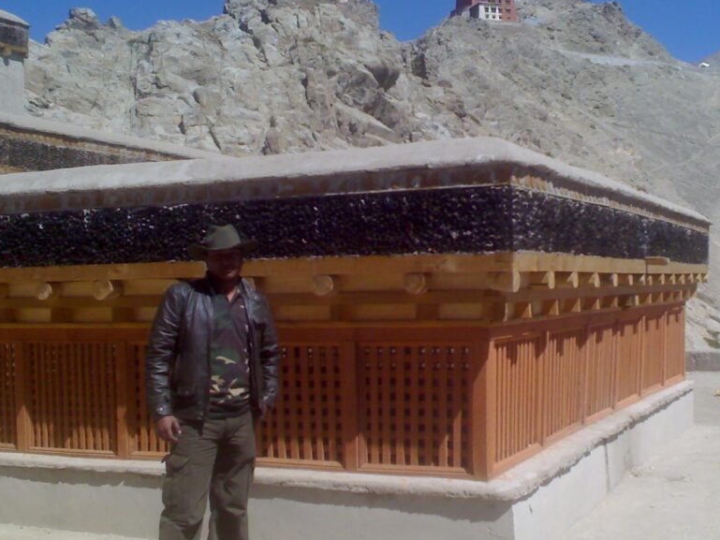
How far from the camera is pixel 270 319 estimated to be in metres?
5.51

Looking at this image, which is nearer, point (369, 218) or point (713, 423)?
point (369, 218)

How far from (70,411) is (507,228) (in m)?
4.13

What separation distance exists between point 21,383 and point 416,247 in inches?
152

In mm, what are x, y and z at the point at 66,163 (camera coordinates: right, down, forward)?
(-4028, -1467, 12167)

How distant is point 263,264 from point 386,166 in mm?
1147

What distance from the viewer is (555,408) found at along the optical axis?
24.8 ft

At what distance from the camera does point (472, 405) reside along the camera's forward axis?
612 cm

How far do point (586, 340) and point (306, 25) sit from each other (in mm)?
37216

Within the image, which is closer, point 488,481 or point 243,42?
point 488,481

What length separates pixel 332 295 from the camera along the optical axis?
6376 millimetres

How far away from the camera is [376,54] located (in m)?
43.0

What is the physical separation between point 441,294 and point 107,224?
2.63 m

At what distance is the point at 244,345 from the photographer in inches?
211

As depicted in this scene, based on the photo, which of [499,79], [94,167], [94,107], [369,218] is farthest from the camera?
[499,79]

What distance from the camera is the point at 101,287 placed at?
681 cm

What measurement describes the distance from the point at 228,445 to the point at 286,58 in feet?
123

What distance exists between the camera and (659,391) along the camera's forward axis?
1131cm

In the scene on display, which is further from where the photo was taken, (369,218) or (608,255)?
(608,255)

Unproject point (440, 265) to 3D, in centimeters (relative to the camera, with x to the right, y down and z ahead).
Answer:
(53, -3, 574)

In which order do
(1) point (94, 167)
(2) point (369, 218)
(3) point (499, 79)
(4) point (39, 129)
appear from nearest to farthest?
(2) point (369, 218) → (1) point (94, 167) → (4) point (39, 129) → (3) point (499, 79)

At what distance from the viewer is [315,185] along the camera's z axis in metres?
6.09

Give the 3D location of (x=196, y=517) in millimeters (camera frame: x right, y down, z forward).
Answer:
(-966, 1459, 5170)
